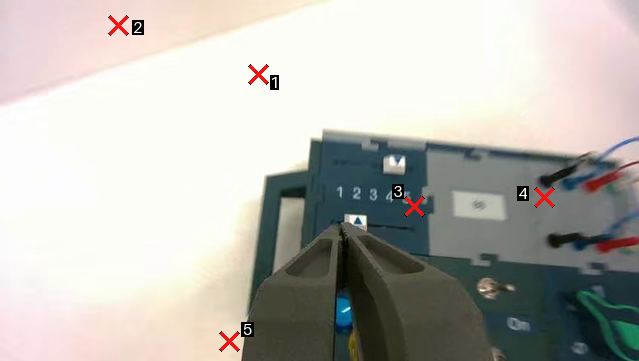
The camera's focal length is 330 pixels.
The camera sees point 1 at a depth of 43.5 cm.
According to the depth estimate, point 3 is 29.6 cm from the camera.
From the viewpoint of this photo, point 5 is 32.6 cm away.
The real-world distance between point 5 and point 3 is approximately 22.7 cm.
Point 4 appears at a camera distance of 30.8 cm.
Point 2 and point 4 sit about 48.9 cm from each other.
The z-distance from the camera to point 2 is 37.0 cm.
